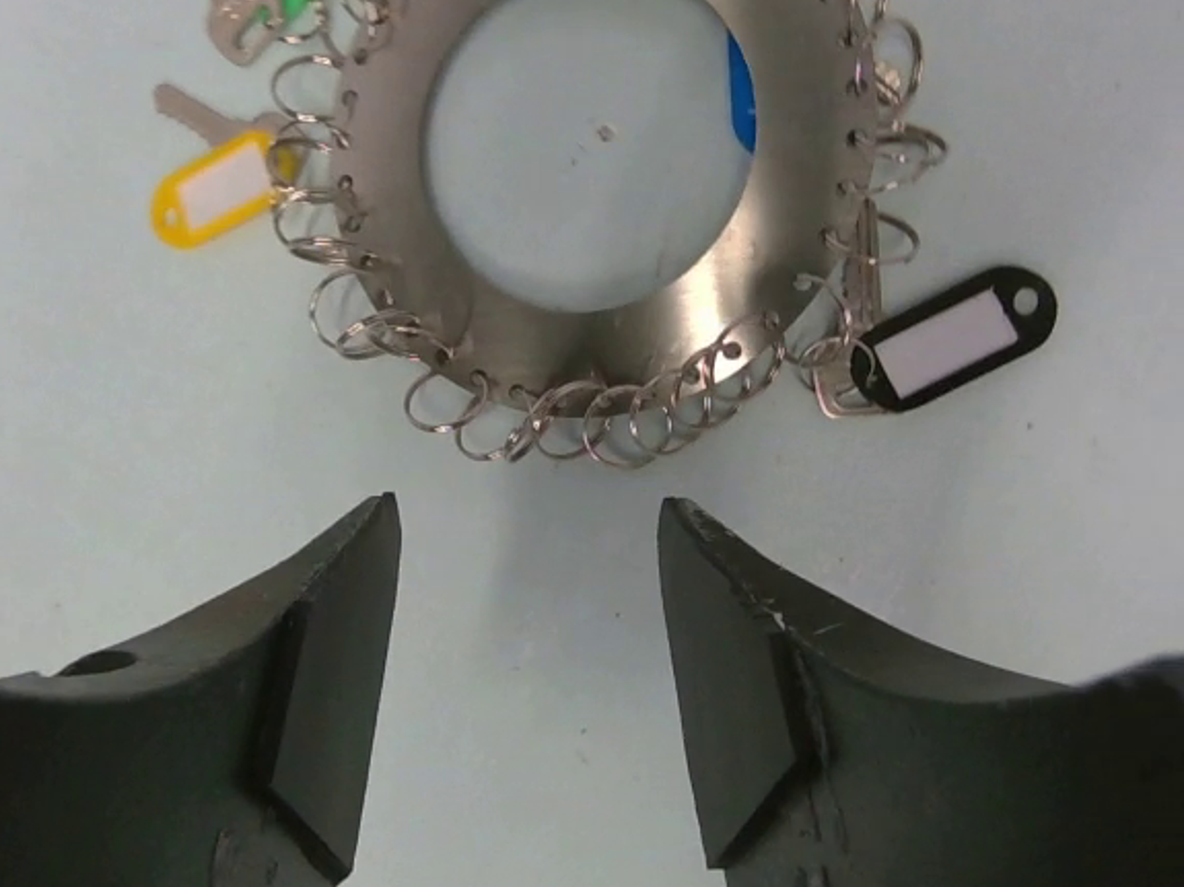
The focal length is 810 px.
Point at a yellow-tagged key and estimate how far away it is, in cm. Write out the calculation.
Location: (217, 190)
Edge pixels: (199, 156), (235, 228)
Apparent size = √((235 − 199)² + (228 − 156)²) = 80 px
Physical size ≈ 2.4 cm
Distance = focal length × physical size / apparent size = 810 × 2.4 / 80 = 24.3 cm
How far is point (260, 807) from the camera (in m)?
0.077
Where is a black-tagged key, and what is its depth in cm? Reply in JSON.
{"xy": [948, 348], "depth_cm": 19.5}
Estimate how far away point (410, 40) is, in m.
0.226
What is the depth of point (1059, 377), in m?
0.193
